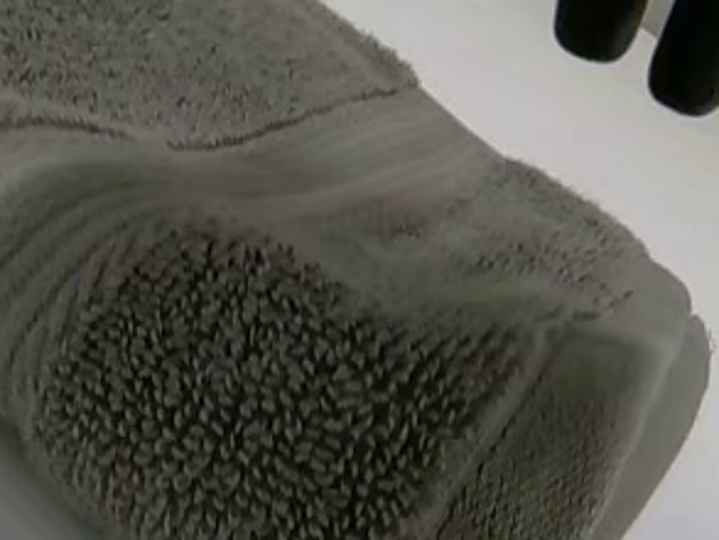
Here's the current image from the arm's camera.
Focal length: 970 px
Okay, point (57, 524) versus point (717, 222): which one's closer to the camera?

point (57, 524)

Could you work out the distance between point (57, 524) and point (489, 62) (millimeters)? Just the number.

313

What's the camera's distance to point (499, 28) (millimeters)? Just the number.

482

